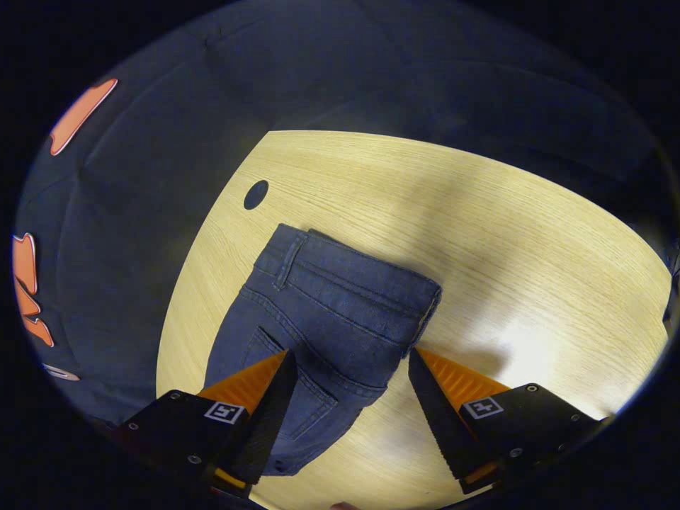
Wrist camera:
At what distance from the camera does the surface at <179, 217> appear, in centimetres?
~34.8cm

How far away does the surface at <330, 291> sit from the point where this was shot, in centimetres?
~16.9cm

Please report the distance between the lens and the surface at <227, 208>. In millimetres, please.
~345mm

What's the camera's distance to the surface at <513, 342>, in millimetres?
~100mm

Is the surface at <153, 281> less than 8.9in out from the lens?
no

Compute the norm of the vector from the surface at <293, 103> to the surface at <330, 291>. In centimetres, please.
~44.6cm

